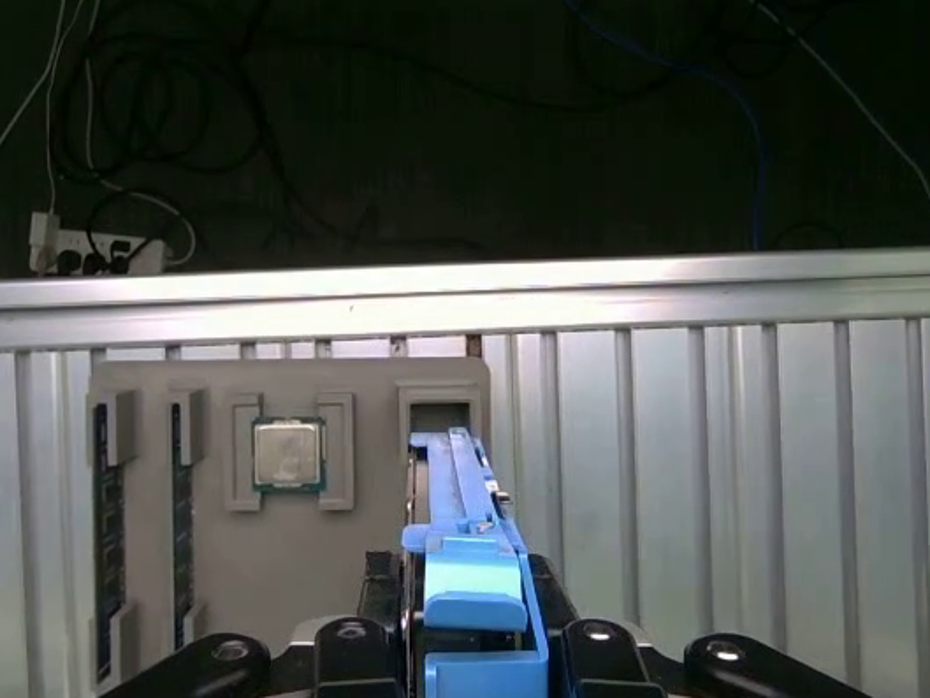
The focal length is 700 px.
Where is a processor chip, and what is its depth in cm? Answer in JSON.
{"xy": [285, 454], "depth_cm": 34.9}
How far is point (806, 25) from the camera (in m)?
1.212
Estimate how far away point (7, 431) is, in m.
0.364
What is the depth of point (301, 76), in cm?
119.0
